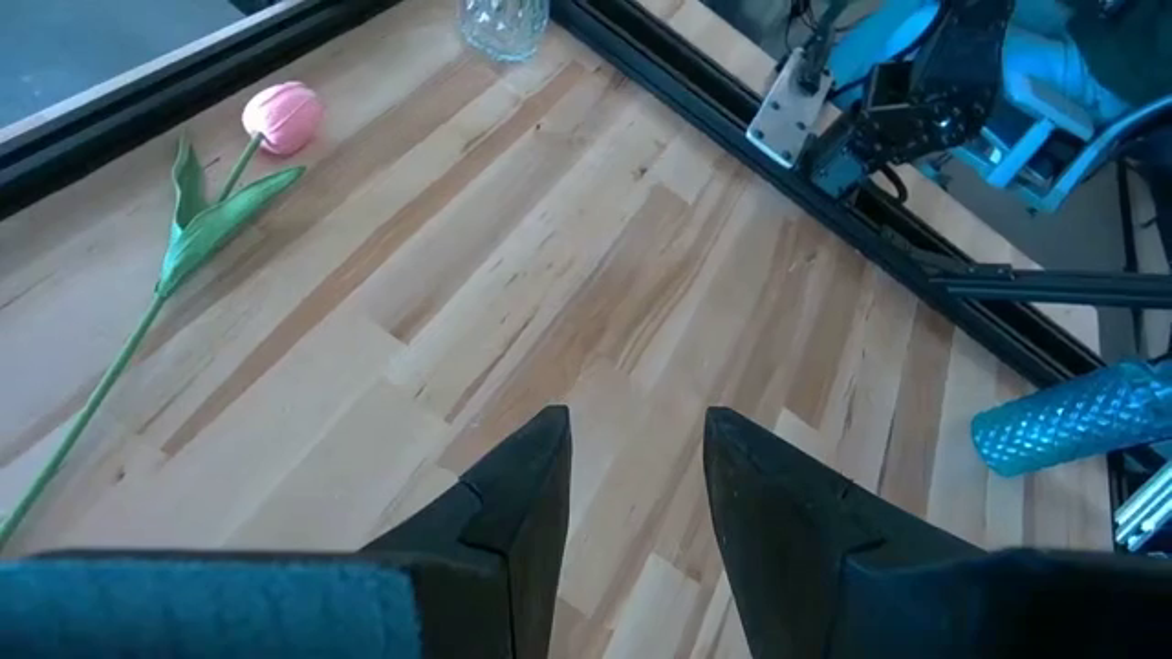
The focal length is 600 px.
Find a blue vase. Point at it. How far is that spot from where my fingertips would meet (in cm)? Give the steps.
Where the fingertips would meet: at (645, 438), depth: about 11.0 cm
Blue vase: at (1081, 420), depth: about 41.8 cm
Forward = object depth - fingertip depth = 41.8 - 11.0 = 30.8 cm
Right of the fingertips: about 34.0 cm
Down from the fingertips: about 4.2 cm
Straight-line distance = sqrt(forward^2 + right^2 + down^2) = sqrt(30.8^2 + 34.0^2 + 4.2^2) = 46.1 cm
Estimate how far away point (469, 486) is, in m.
0.072
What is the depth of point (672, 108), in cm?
52.5
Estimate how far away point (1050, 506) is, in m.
0.479
